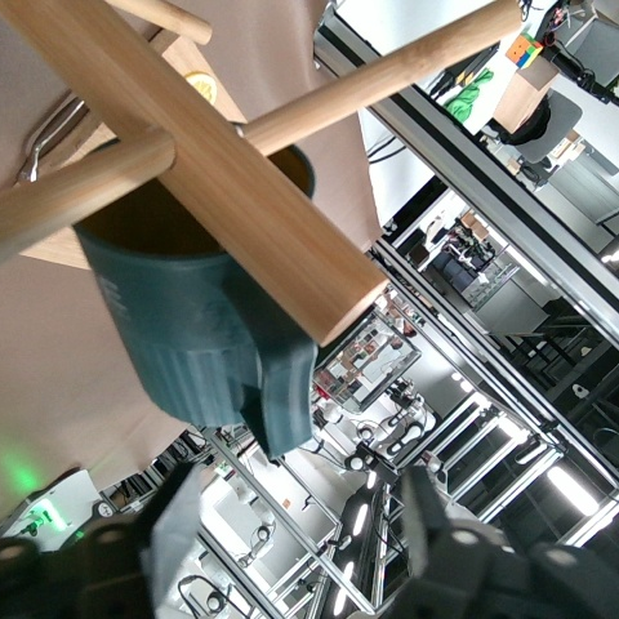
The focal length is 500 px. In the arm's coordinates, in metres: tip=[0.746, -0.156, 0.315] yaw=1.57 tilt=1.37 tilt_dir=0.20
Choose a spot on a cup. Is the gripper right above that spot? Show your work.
Cup: pixel (176, 324)
Going straight down, the gripper lands at: (194, 389)
Offset right in the image ≈ 0.013 m, after correcting for the viewing angle (in raw pixels, the point is left of the landing spot)
Offset up in the image ≈ 0.024 m
Image right, in the arm's axes = (cos(yaw), sin(yaw)) = (cos(1.57), sin(1.57)) = (0.001, 1.000)
Image up, in the arm's axes = (-sin(yaw), cos(yaw)) = (-1.000, 0.001)
Move = offset right × image right + offset up × image up = 0.013 × (0.001, 1.000) + 0.024 × (-1.000, 0.001) = (-0.024, 0.013) m
New position = tip + move = (0.746, -0.156) + (-0.024, 0.013) = (0.722, -0.143) m
Distance to move = √((-0.024)² + 0.013²) = 0.027 m
Lined up (within 0.02 m)? 0.027 ≥ 0.02, so no
